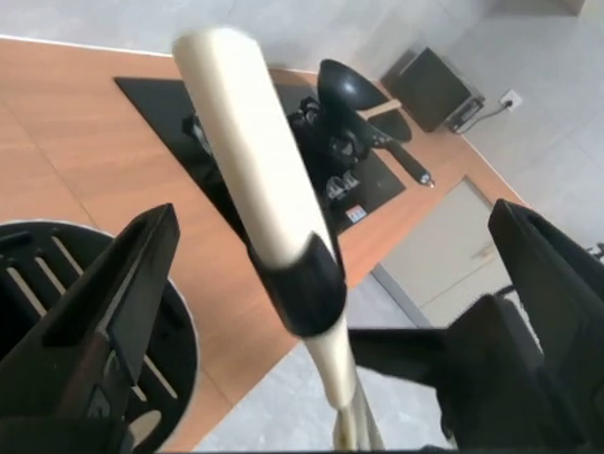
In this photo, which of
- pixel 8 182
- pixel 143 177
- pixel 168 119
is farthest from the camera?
pixel 168 119

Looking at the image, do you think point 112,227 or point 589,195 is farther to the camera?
point 589,195

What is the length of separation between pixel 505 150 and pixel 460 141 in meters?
0.186

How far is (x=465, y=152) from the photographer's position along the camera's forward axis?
5.479 feet

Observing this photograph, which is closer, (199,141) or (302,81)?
(199,141)

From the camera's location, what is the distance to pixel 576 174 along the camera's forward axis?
1.594 m

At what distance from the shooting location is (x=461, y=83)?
1.544 meters

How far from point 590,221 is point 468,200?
472 mm

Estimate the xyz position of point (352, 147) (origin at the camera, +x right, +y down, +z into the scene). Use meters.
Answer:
(0.109, -0.170, 0.902)

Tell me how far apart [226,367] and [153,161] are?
0.319 metres

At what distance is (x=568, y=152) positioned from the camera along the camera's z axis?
1.589m

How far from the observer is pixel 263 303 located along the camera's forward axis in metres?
0.586

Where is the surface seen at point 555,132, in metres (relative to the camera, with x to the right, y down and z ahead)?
(0.979, -0.367, 1.595)

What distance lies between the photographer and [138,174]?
0.580 metres

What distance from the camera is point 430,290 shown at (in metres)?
1.945

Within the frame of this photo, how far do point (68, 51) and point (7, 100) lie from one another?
18.1 cm

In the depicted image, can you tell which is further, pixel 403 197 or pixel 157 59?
pixel 403 197

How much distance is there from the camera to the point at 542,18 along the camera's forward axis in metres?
1.525

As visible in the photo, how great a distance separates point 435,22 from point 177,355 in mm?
1585

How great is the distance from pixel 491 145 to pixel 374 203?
3.339ft

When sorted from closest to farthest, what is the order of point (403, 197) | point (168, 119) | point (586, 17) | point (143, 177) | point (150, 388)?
point (150, 388) → point (143, 177) → point (168, 119) → point (403, 197) → point (586, 17)

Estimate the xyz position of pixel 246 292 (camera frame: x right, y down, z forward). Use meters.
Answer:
(-0.077, 0.091, 0.580)

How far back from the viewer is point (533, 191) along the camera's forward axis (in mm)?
1686
